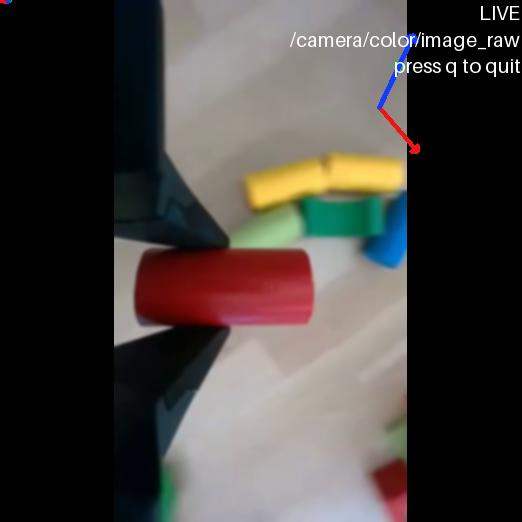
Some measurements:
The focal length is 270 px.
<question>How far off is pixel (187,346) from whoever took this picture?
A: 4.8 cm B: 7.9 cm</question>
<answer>B</answer>
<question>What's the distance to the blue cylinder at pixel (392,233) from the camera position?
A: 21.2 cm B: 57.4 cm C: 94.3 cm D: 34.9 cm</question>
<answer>A</answer>
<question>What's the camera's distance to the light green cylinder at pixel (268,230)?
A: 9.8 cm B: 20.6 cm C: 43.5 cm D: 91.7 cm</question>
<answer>B</answer>
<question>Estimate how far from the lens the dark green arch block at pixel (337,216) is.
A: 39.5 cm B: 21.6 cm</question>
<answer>B</answer>
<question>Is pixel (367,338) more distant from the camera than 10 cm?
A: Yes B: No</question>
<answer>A</answer>
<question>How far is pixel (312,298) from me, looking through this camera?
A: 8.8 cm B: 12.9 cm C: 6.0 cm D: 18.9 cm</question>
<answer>A</answer>
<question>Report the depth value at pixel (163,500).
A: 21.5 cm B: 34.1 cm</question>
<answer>A</answer>
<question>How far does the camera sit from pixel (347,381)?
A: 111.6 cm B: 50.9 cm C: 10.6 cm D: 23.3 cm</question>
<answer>D</answer>
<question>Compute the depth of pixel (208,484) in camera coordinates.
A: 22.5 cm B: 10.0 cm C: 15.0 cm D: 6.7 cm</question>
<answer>A</answer>
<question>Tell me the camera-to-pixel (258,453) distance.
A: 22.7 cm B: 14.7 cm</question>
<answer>A</answer>
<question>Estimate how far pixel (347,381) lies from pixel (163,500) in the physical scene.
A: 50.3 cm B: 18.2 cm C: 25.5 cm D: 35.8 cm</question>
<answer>B</answer>
